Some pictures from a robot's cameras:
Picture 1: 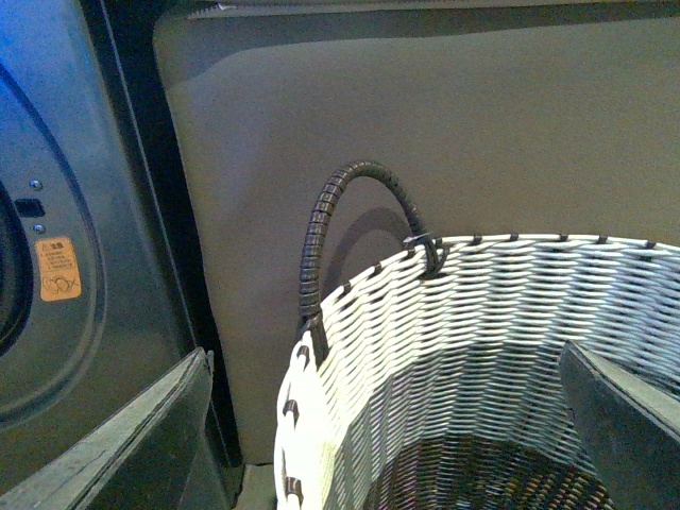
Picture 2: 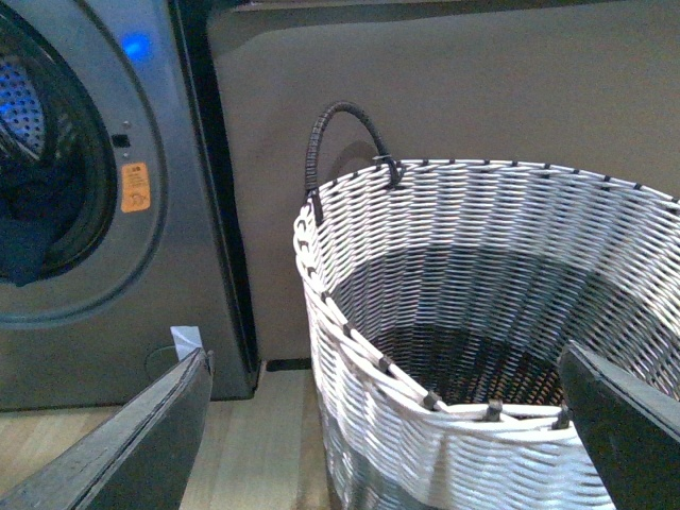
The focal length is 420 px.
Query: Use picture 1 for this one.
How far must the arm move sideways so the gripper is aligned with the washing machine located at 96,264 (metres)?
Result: 0.219 left
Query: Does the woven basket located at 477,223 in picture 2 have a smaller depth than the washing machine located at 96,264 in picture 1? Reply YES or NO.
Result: NO
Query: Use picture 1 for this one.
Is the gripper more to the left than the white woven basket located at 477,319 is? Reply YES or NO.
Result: YES
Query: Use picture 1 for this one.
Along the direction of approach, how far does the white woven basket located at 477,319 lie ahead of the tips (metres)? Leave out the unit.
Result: 0.236
